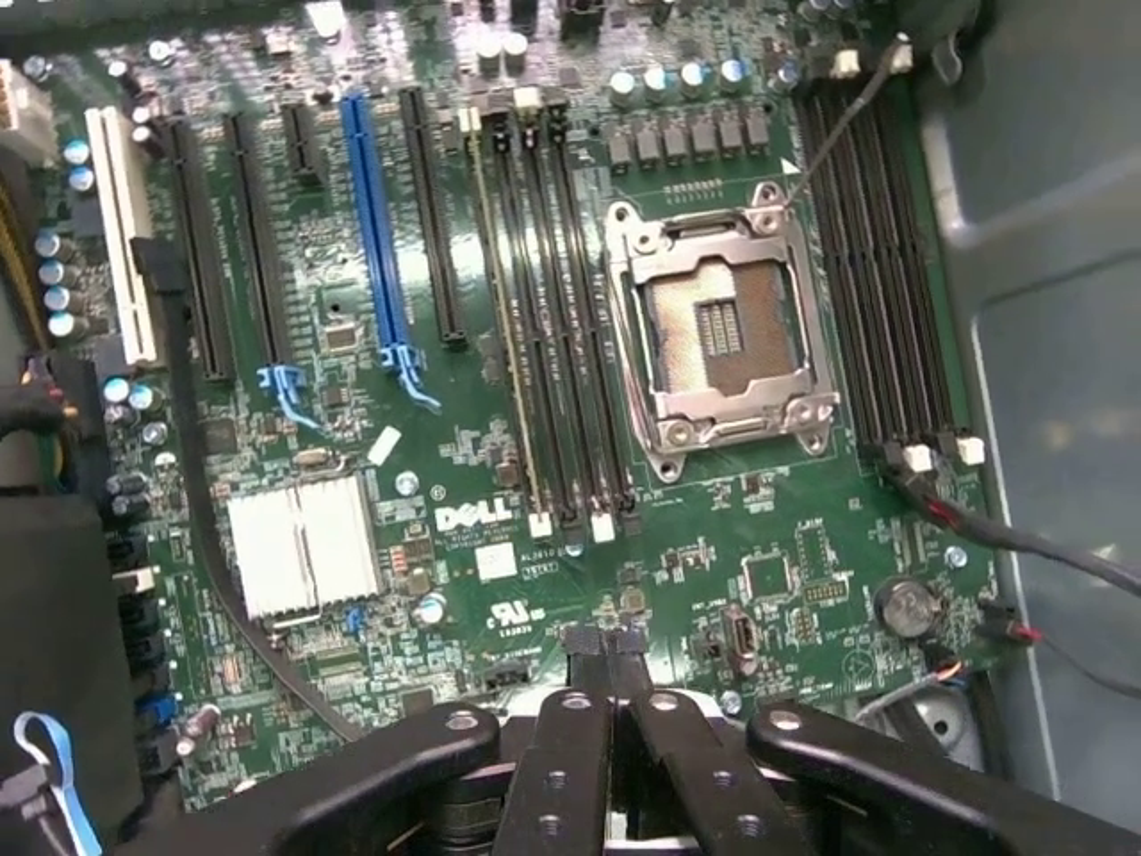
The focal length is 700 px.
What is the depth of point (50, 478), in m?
0.213
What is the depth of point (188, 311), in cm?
23.9
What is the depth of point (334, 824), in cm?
8.0
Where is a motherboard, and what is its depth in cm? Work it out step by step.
Position in the image: (548, 364)
Edges: (108, 423), (942, 288)
Span in the image = √((942 − 108)² + (423 − 288)²) = 845 px
Actual span ≈ 30.6 cm
Distance = focal length × actual span ÷ span in the image = 700 × 30.6 ÷ 845 = 25.3 cm
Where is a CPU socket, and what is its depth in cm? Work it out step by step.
Position in the image: (719, 330)
Edges: (699, 213), (740, 441)
Span in the image = √((740 − 699)² + (441 − 213)²) = 232 px
Actual span ≈ 8.4 cm
Distance = focal length × actual span ÷ span in the image = 700 × 8.4 ÷ 232 = 25.3 cm
